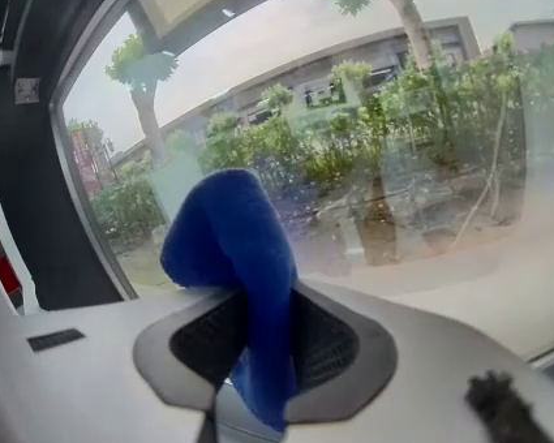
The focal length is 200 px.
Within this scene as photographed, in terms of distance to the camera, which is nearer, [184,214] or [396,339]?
[396,339]

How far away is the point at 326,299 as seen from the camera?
3.37 inches

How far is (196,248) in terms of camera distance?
0.105 metres

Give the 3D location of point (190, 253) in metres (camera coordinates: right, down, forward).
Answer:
(-0.048, 0.019, 0.107)

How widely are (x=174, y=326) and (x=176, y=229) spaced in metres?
0.057

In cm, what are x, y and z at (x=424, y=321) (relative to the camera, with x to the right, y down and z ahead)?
(5.0, 3.7, 5.8)

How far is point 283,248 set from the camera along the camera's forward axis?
98 millimetres

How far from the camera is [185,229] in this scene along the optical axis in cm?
10.3

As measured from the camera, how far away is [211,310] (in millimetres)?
78

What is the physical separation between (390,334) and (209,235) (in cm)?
9.0

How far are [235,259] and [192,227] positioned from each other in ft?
0.099

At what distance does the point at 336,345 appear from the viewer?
0.069 metres

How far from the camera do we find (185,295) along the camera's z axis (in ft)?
0.283

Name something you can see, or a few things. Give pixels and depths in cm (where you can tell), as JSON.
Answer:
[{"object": "cloth", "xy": [232, 239], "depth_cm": 9.5}, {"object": "glass", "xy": [451, 121]}]

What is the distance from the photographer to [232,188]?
97 mm

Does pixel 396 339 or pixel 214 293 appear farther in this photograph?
pixel 214 293

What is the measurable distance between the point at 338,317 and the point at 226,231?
0.062 metres
